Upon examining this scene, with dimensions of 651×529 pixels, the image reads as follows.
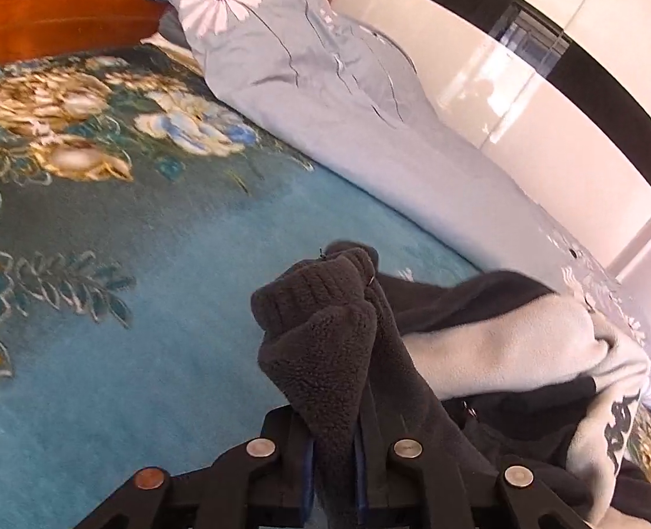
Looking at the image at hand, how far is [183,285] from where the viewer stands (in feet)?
0.865

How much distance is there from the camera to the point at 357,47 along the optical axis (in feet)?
2.761

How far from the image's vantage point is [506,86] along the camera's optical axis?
1.455 m

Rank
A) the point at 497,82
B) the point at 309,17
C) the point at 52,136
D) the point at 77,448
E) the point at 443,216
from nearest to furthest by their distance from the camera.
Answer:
the point at 77,448 < the point at 52,136 < the point at 443,216 < the point at 309,17 < the point at 497,82

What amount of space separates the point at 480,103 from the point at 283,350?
1.834 m

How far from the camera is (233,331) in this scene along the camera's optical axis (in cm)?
25.5

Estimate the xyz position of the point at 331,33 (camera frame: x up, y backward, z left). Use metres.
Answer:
(0.530, -0.704, -0.012)

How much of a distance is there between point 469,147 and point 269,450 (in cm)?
143.5

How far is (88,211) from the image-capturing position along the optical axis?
0.881ft

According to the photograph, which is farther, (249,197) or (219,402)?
(249,197)

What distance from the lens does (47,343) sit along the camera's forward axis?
16.9 centimetres

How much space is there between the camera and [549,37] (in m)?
1.252

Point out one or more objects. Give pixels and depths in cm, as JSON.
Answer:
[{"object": "teal floral bed cover", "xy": [97, 327], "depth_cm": 19.9}]

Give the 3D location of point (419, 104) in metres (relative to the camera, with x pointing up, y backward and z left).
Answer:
(0.606, -1.235, -0.349)

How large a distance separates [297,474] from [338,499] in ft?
0.078

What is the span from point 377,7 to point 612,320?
1.686 metres

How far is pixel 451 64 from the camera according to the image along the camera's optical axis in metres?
1.495

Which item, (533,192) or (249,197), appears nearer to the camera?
(249,197)
